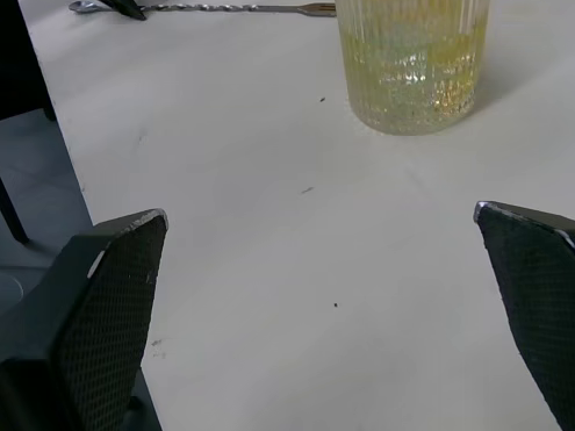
The distance between the lens and the spot at 88,419 is 0.07 m.
The distance between the lens and the spot at 394,352 is 0.17 m.
The distance between the lens and the spot at 364,196 is 0.21 m.
The distance between the lens and the spot at 203,133 is 0.25 m.
The distance between the lens and the spot at 238,1 is 0.33 m.
The distance between the lens and the spot at 540,364 is 0.08 m.
The estimated depth of the spot at 98,171 from the camera is 0.25 m.
The direct distance between the spot at 203,133 and the spot at 98,171 works out to 0.06 m.
